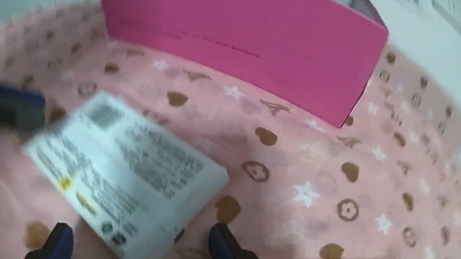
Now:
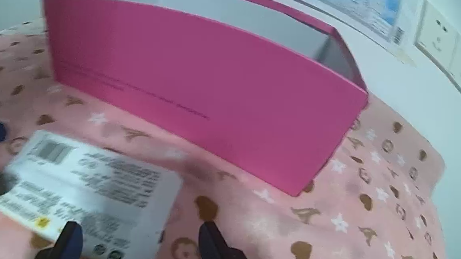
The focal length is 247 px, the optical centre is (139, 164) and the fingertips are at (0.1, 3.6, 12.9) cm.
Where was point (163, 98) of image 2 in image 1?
[219, 42]
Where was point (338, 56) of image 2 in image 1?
[363, 9]
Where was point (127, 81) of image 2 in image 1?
[182, 30]
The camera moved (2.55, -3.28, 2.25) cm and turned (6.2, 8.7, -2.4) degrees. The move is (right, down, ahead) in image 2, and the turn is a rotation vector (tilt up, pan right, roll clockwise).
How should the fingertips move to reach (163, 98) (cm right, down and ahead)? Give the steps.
Same point in image 1: (219, 42)
Lens distortion: too large to triangulate
Estimated depth ≈ 19.5 cm
Right of the camera = (x - centre x) * depth / focal length = (163 - 139) * 19.5 / 247 = 1.9 cm
Down from the camera = (y - centre y) * depth / focal length = (98 - 164) * 19.5 / 247 = -5.2 cm
Offset = (right, down, depth) - fingertips = (1.9, -5.2, 19.5) - (0.1, 3.6, 12.9) = (1.8, -8.8, 6.6) cm
Is that point where the fingertips would close? no
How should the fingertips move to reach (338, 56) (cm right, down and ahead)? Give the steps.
Same point in image 1: (363, 9)
Lens distortion: too large to triangulate
Estimated depth ≈ 17.9 cm
Right of the camera ≈ 21.1 cm
Down from the camera ≈ -11.5 cm
Offset = (right, down, depth) - fingertips = (21.1, -11.5, 17.9) - (0.1, 3.6, 12.9) = (21.0, -15.1, 5.0) cm
Is that point where the fingertips would close? no
